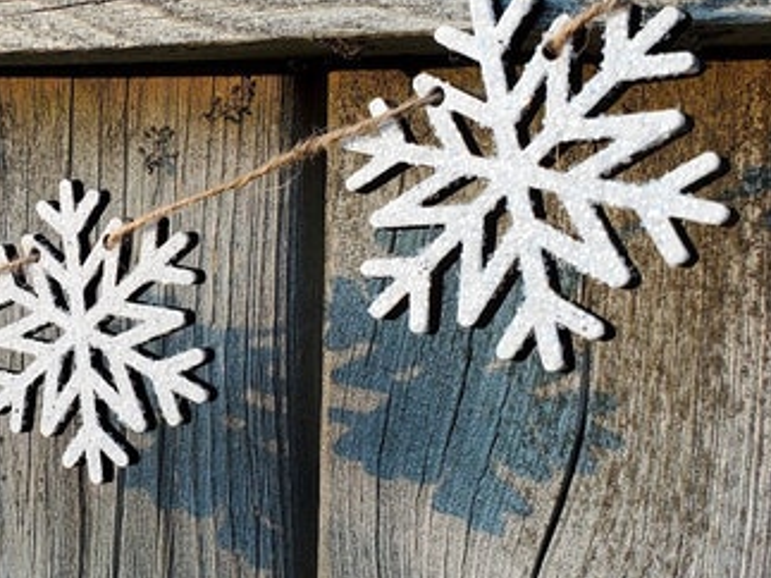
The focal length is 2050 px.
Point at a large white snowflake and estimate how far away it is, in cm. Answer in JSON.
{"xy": [533, 177], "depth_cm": 45.3}
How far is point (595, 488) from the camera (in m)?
0.511
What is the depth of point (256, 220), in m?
0.558
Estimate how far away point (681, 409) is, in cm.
49.9
